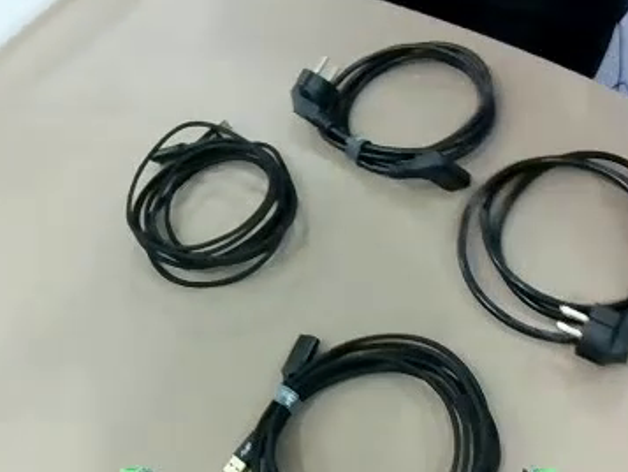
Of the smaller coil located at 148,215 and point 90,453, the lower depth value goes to point 90,453.
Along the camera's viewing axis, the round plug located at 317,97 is 0.530 m out.
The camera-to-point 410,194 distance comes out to 0.490 m.
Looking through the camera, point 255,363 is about 0.439 m away.
